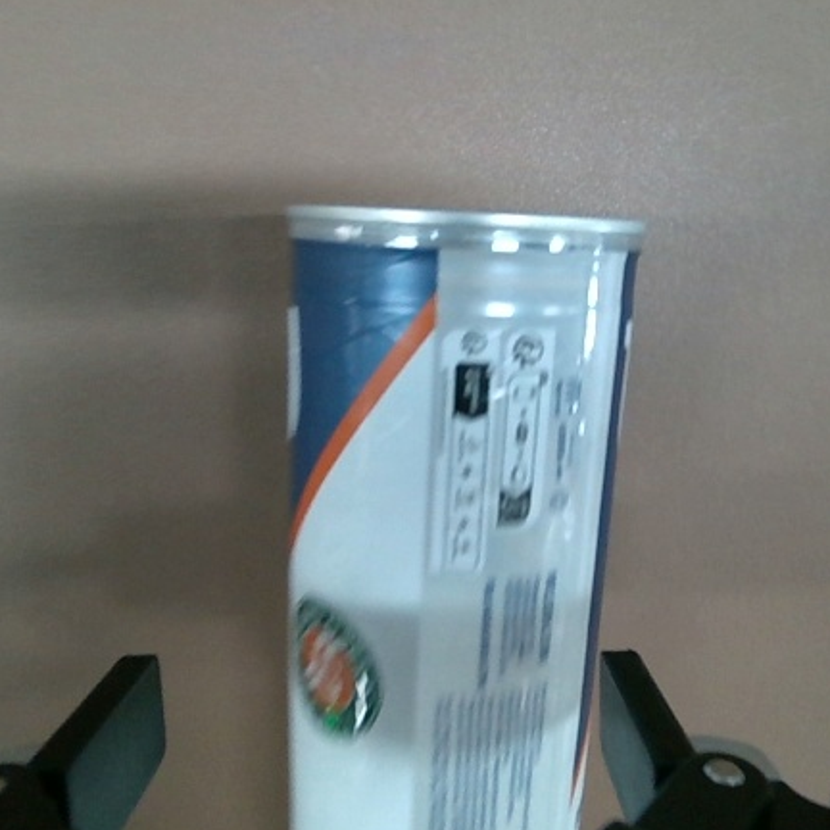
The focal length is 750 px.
Question: my fingertips and the can near (456, 508), less than 2.7 in apart?
Answer: Yes.

